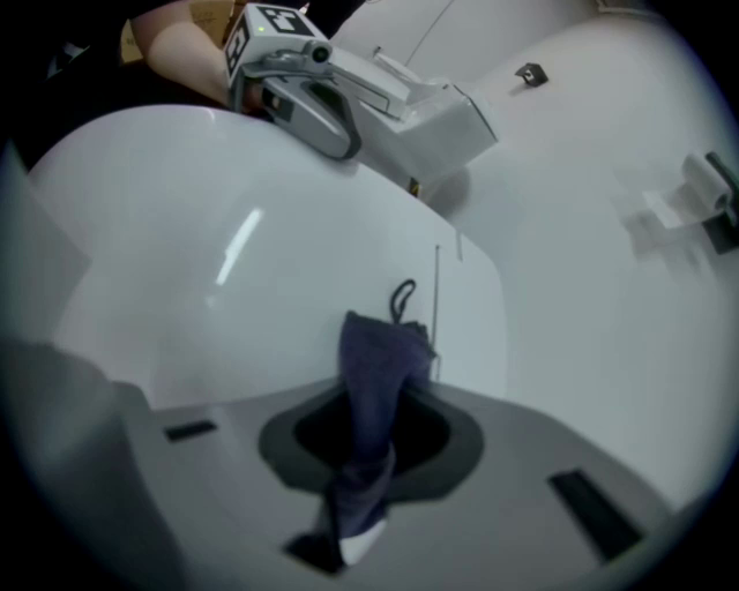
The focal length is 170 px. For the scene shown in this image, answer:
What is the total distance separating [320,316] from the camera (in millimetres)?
105

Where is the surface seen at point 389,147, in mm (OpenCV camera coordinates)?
(60, -459, 457)

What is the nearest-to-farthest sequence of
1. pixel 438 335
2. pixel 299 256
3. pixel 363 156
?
pixel 299 256 < pixel 438 335 < pixel 363 156

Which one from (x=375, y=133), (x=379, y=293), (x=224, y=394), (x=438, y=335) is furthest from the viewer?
(x=375, y=133)

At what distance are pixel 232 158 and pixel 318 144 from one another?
0.223 feet

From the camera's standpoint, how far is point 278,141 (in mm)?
109

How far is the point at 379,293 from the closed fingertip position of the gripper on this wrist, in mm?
59

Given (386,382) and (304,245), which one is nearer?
(386,382)

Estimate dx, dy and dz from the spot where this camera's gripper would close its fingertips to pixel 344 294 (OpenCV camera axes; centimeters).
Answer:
(-1.1, -5.1, 1.0)

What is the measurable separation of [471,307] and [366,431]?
0.594ft

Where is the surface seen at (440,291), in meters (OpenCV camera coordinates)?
(0.070, -0.001, 0.169)

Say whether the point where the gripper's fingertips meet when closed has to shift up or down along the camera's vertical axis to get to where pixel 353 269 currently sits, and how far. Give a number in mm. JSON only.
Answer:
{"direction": "up", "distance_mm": 70}

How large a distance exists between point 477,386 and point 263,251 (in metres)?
0.247

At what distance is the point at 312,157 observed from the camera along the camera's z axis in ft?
0.405

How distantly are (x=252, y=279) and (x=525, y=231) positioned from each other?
0.616 meters

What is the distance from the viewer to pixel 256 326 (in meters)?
0.085

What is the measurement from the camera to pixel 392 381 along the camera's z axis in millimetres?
87

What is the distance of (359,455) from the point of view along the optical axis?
71 mm

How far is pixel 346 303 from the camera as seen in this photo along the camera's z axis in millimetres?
116

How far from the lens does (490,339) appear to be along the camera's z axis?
20.6 cm

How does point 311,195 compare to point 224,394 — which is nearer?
point 224,394

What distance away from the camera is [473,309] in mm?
196

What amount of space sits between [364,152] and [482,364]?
74.1 centimetres

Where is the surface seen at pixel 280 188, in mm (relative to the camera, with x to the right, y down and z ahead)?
(-64, -74, 105)

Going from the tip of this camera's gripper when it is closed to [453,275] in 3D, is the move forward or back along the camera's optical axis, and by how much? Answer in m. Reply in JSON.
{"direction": "forward", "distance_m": 0.081}

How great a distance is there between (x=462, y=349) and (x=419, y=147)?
573 millimetres
